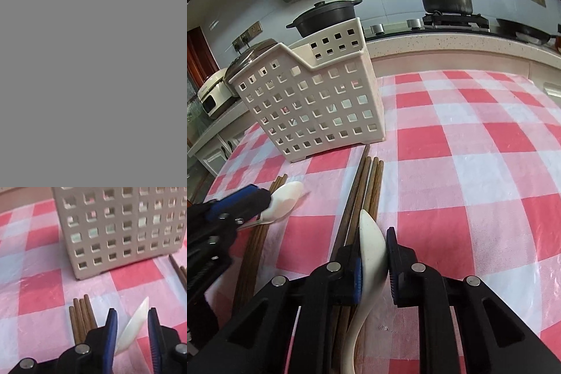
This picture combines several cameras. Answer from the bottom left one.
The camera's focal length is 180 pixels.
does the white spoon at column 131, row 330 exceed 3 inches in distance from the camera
Yes

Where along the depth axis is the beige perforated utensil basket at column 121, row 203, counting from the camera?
That's 6.0 inches.

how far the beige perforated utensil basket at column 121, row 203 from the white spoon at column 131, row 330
~4.4 inches

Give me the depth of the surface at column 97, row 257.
7.6 inches from the camera.

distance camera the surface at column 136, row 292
Looks like 7.5 inches.

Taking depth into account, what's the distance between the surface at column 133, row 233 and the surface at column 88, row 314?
Roughly 3.7 inches.

